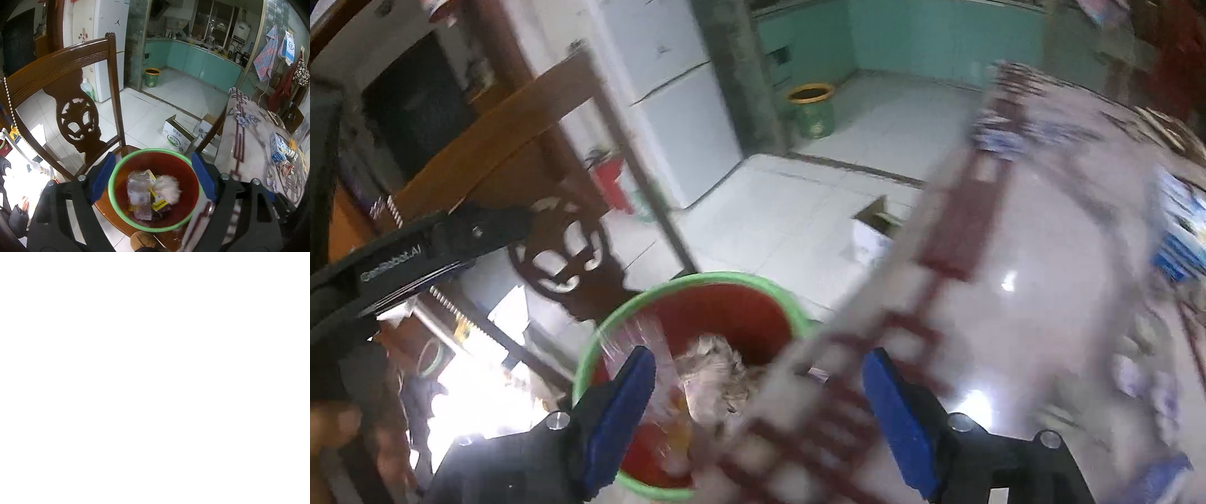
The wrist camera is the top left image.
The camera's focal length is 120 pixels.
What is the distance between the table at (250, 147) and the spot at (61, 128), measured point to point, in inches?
24.3 in

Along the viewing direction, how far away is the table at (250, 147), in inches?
11.8 in

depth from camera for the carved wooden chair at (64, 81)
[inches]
10.0 in

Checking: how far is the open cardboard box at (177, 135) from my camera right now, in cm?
108.3 cm

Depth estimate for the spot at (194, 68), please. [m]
2.392 m

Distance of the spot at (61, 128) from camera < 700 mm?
yes

